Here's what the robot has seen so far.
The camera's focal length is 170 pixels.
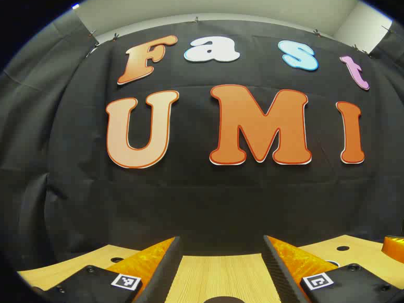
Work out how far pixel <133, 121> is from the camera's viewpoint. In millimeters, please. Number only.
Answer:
579
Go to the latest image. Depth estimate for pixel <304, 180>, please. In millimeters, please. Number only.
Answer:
508
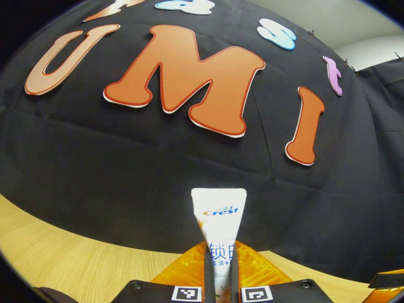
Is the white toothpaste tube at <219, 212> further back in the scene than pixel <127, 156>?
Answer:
No
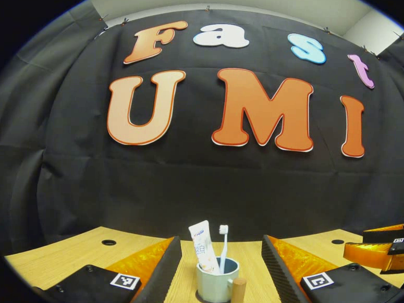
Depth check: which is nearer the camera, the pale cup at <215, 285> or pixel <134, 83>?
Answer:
pale cup at <215, 285>
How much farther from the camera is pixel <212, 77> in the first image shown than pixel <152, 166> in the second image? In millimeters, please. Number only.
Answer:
193
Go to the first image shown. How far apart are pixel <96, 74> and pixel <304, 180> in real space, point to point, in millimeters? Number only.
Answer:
1050
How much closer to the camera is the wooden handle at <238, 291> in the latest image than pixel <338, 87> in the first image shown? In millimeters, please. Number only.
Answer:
331
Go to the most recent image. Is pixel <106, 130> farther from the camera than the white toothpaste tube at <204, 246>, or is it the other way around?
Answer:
pixel <106, 130>
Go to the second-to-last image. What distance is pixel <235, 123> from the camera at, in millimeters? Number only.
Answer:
425
